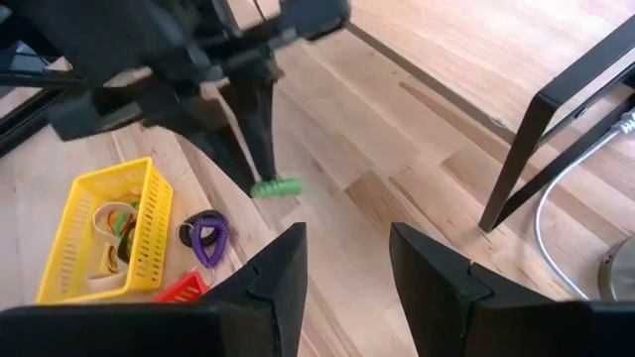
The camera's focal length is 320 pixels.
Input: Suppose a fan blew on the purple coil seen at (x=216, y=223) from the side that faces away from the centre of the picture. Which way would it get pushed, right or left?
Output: right
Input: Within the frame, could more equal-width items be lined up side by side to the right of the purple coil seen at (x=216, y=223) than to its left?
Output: yes
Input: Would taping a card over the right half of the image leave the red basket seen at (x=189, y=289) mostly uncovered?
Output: yes
